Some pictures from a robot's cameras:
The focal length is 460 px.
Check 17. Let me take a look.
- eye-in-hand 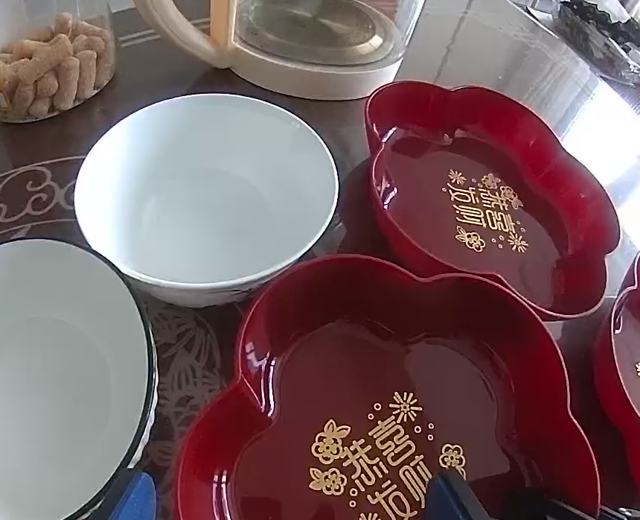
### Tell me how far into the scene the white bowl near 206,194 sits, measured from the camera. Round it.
23 centimetres.

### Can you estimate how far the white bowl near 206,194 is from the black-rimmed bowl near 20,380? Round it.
13 centimetres.

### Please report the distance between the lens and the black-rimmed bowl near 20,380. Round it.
15 centimetres.

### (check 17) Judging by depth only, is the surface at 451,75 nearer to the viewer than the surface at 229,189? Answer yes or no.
No.

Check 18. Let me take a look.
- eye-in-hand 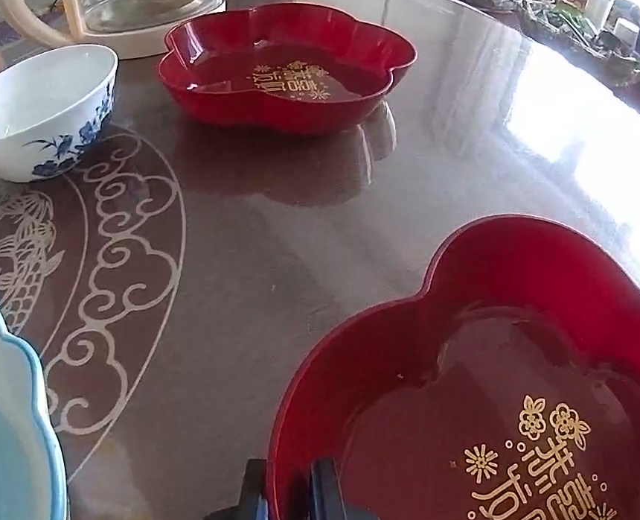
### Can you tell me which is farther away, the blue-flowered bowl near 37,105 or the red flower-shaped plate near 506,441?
The blue-flowered bowl.

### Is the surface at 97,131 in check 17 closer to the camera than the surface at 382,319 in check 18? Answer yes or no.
No.

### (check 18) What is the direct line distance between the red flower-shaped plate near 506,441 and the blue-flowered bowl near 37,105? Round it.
33 centimetres.

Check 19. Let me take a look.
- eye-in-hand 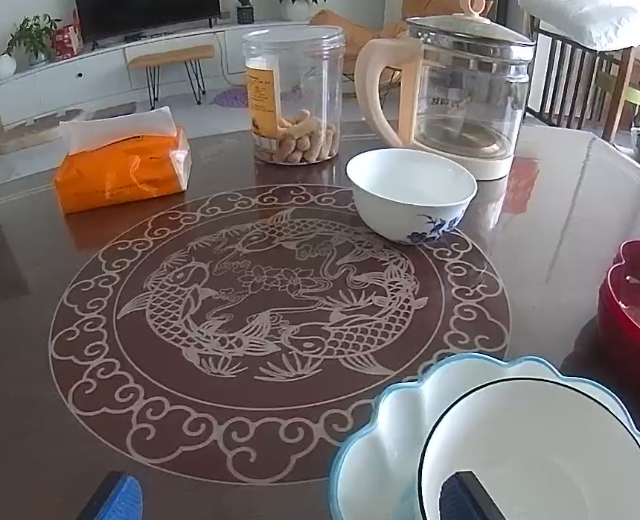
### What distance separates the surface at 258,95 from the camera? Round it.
49 centimetres.

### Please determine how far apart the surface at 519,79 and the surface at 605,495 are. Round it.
44 centimetres.

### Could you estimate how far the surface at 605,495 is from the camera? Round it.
16 centimetres.

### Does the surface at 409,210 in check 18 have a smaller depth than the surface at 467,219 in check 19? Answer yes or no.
Yes.

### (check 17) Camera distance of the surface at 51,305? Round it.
16 centimetres.

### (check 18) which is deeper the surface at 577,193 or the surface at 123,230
The surface at 577,193.

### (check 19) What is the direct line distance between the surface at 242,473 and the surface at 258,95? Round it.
40 centimetres.

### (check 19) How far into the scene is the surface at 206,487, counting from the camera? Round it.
22 centimetres.

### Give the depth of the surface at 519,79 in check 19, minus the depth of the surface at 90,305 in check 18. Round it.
26 centimetres.

